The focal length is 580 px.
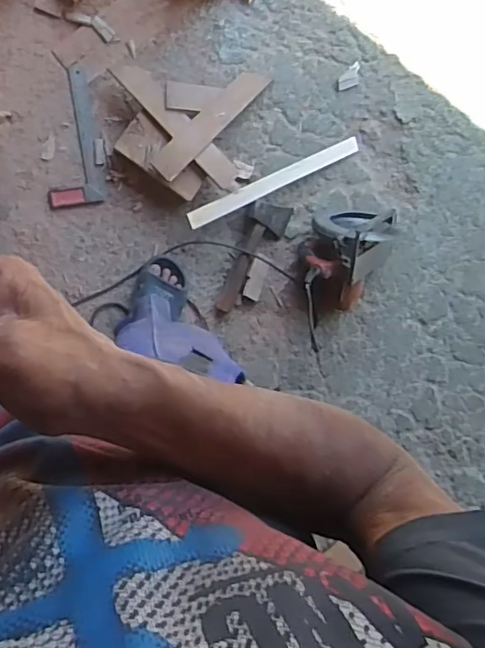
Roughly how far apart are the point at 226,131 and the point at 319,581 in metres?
1.189

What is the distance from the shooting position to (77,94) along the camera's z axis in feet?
3.943

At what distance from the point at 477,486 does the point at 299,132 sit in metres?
1.041

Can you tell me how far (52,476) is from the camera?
0.374 m

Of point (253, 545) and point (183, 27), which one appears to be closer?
point (253, 545)

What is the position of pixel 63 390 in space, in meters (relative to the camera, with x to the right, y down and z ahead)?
(-0.090, 0.032, 0.287)

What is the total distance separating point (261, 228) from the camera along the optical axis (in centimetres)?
130.5

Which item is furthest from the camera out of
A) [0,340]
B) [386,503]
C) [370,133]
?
[370,133]

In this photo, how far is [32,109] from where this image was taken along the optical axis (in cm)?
118.9

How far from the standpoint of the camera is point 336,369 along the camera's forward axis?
4.832 feet

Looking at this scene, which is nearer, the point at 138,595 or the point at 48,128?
the point at 138,595

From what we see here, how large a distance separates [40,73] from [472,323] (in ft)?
3.994

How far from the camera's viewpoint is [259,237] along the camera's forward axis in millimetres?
1325

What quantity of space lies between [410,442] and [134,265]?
854 mm

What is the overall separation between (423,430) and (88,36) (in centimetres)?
126.9

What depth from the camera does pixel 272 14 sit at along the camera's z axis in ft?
4.202

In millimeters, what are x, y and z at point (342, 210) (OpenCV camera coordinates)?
(239, -278, 1393)

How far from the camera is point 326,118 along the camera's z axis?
1351mm

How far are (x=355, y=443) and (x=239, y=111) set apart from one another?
1055 mm

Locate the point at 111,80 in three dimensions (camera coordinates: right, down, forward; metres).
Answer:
(-0.291, -0.542, 1.206)

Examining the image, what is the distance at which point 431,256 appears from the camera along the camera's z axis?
4.854 feet

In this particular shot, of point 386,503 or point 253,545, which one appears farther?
point 386,503

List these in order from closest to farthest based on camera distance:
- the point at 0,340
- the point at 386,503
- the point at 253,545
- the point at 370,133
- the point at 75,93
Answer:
1. the point at 0,340
2. the point at 253,545
3. the point at 386,503
4. the point at 75,93
5. the point at 370,133
